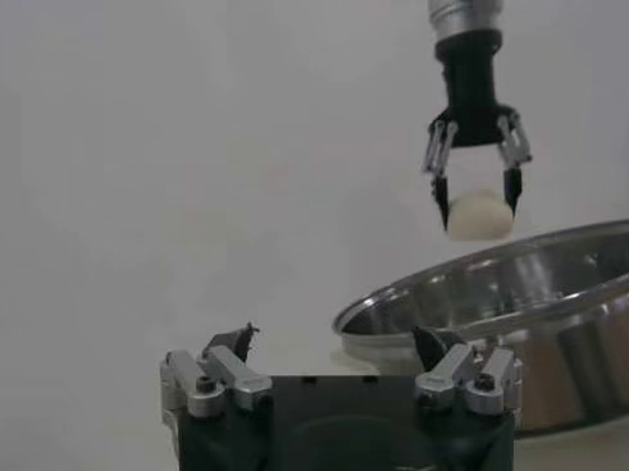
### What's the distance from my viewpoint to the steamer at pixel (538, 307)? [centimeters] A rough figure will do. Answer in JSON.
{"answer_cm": 24}

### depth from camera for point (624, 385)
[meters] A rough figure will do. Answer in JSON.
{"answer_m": 0.23}

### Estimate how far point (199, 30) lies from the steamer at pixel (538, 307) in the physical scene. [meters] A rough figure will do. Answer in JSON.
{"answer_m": 0.60}

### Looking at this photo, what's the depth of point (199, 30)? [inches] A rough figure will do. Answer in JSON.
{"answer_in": 25}

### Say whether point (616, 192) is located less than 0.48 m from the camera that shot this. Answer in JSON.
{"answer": false}

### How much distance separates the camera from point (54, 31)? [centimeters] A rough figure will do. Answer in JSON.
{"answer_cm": 59}

